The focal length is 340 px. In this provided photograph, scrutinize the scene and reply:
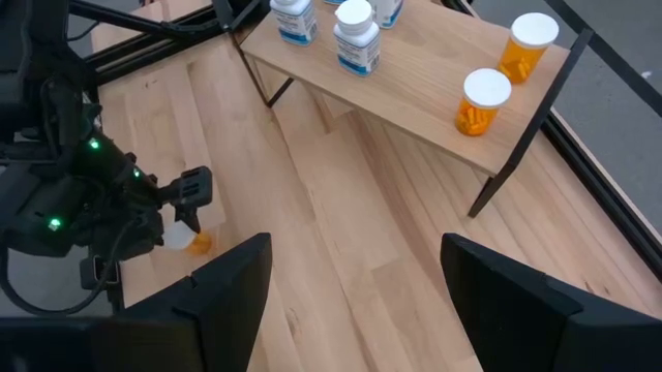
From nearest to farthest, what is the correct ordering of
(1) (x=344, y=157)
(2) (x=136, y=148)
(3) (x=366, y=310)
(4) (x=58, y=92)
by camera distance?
(4) (x=58, y=92), (3) (x=366, y=310), (1) (x=344, y=157), (2) (x=136, y=148)

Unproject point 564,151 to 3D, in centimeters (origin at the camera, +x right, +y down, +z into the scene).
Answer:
(36.0, -5.5, 50.6)

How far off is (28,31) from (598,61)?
1957 mm

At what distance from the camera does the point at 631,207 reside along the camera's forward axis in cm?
45.4

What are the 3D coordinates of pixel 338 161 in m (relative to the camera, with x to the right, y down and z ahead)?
(0.017, -0.044, 0.564)

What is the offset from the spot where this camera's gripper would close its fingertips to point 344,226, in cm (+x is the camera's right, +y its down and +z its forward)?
(1.5, 4.2, 41.2)

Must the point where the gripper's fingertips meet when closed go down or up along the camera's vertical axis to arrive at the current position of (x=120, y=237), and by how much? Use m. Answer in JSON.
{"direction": "down", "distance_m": 0.033}

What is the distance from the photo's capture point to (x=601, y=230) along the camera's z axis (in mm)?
465

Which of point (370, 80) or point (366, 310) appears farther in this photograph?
point (366, 310)

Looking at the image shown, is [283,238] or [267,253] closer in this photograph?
[267,253]

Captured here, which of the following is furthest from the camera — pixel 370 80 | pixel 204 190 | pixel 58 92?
pixel 370 80

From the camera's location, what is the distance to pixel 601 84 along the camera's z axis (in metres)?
1.451

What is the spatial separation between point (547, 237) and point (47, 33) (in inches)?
24.56

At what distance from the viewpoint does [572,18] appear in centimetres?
159.6

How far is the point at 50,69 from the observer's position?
290mm

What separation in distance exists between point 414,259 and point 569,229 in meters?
0.223

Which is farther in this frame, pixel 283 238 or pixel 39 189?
pixel 283 238

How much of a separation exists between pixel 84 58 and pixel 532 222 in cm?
90.9

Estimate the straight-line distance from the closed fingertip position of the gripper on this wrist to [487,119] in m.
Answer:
0.308

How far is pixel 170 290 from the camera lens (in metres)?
0.066

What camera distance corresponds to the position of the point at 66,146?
0.969 ft

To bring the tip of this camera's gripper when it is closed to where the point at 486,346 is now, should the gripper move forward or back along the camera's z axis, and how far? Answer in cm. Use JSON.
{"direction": "back", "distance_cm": 2.7}

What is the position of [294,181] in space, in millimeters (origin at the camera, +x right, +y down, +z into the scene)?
(-57, -11, 563)

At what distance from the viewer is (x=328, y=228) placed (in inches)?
20.61

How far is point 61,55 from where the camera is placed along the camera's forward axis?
11.95 inches

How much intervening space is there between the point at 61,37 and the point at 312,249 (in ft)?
1.261

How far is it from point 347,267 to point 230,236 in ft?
0.643
